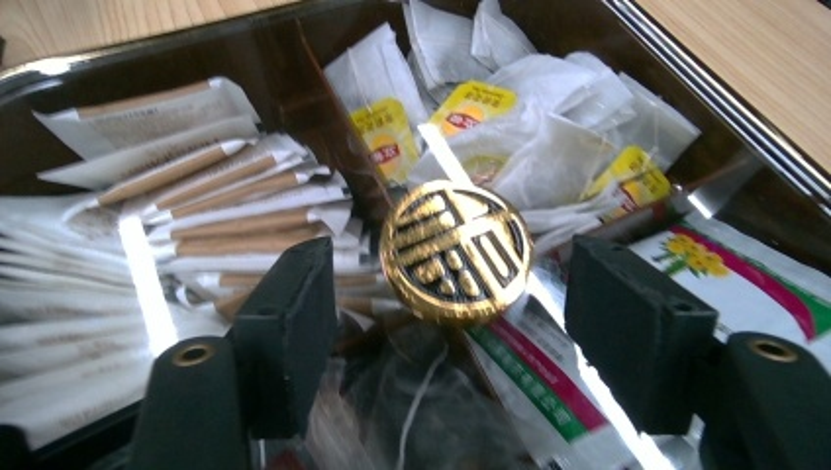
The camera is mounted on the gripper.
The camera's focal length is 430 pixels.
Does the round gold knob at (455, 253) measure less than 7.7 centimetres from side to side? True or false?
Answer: true
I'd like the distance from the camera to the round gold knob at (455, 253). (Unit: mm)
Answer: approx. 90 millimetres
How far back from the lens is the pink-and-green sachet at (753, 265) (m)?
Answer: approx. 0.142 metres
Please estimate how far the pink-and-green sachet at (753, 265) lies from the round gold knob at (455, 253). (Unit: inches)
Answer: approx. 4.6 inches
